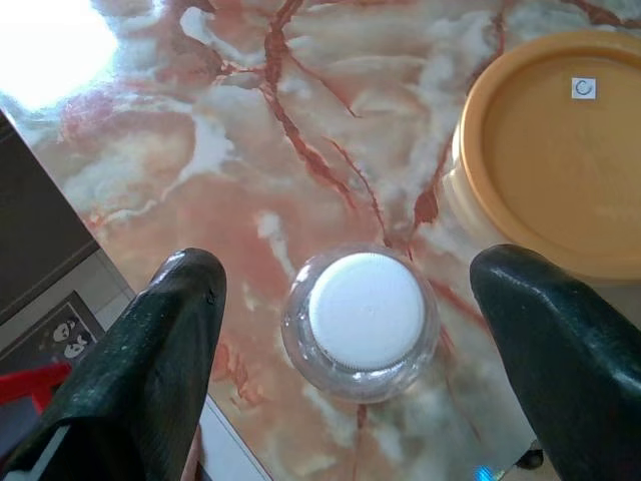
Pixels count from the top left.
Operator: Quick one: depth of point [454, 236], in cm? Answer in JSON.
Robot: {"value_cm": 23.7}
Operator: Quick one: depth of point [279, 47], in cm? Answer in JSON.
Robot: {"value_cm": 28.2}
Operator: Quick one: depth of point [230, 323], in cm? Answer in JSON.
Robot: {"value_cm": 23.1}
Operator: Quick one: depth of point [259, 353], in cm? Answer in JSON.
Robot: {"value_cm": 22.6}
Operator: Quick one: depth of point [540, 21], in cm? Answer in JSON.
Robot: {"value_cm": 27.5}
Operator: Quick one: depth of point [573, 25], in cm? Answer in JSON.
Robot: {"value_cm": 27.3}
